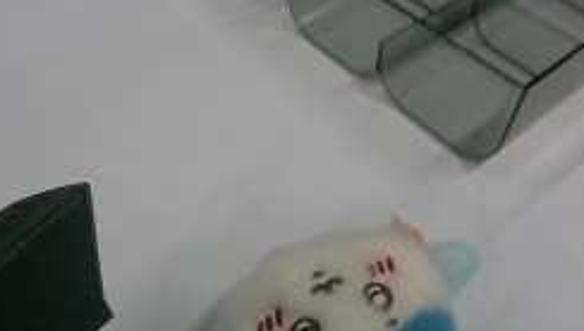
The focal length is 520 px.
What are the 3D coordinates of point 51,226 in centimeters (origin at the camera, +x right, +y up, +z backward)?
(-3.5, -0.9, -7.6)

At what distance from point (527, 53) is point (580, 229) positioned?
94mm

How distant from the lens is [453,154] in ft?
0.668

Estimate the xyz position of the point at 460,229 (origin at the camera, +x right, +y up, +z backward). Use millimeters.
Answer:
(60, -23, -182)

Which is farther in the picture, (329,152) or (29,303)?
(329,152)

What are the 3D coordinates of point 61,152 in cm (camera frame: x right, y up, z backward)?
(-9.2, 0.5, -20.8)

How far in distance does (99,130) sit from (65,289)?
148 mm

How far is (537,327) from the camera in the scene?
0.159 metres

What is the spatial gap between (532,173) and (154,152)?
14.7 centimetres

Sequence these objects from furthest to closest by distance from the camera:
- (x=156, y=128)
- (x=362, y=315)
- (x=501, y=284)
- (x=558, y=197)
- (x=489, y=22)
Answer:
(x=489, y=22), (x=156, y=128), (x=558, y=197), (x=501, y=284), (x=362, y=315)

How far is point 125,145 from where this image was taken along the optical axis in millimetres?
210

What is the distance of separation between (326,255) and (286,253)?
0.012 meters

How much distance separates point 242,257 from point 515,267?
0.092 m

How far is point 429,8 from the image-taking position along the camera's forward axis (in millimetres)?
257

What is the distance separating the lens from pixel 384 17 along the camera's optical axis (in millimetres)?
198

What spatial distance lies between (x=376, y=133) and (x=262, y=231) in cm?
6.4

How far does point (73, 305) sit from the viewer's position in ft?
0.264

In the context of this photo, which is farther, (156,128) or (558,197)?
(156,128)

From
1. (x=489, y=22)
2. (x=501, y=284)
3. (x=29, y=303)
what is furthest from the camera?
(x=489, y=22)

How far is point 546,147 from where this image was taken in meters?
0.205

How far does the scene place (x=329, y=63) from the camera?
238 mm

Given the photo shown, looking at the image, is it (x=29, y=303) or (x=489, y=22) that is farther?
(x=489, y=22)

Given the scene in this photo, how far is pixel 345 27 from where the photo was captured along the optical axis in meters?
0.221
